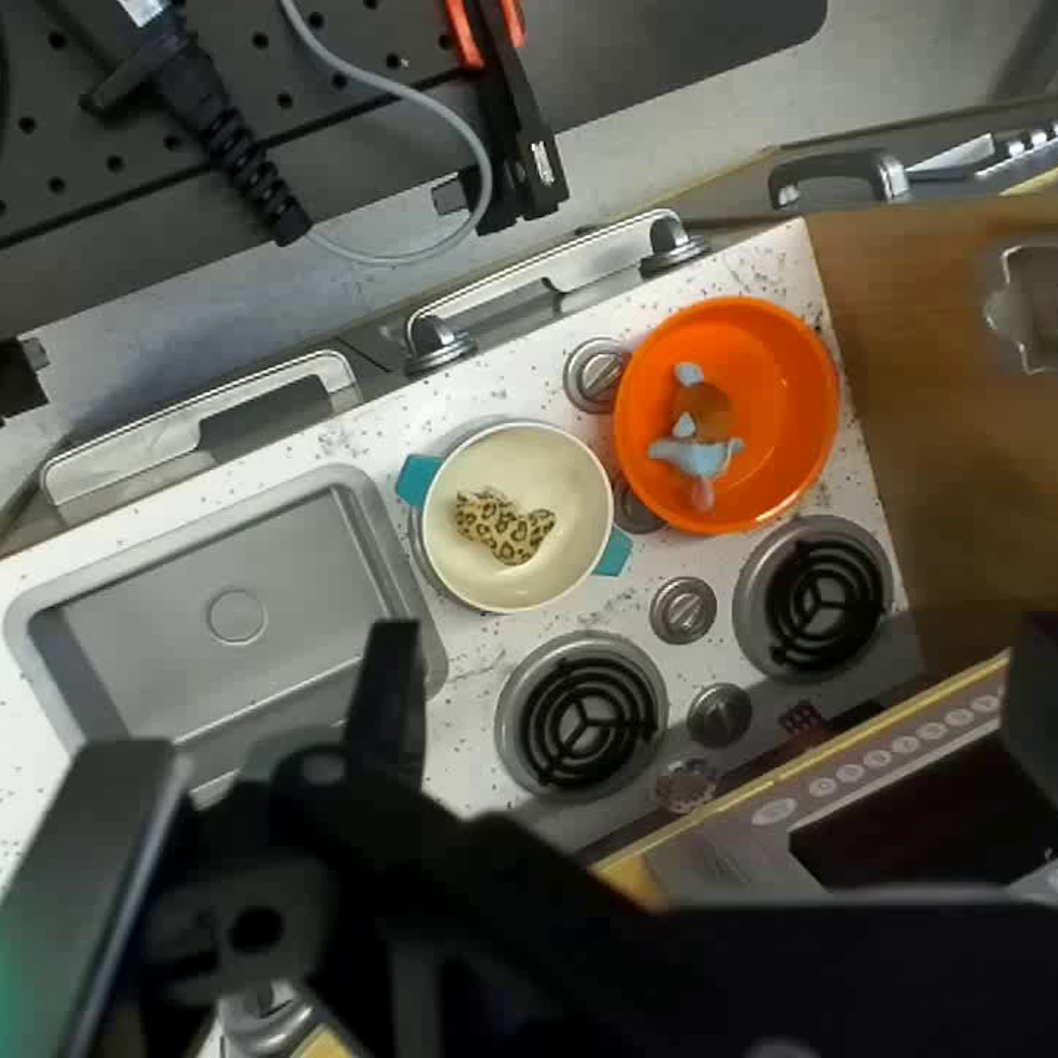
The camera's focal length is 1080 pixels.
Operator: narrower than 6 centimeters, the pot? Answer yes or no.
Robot: no
Operator: Between the back burner seen at (581, 716) and the pot seen at (540, 463), how far is it (cm)?
Robot: 21.1 centimeters
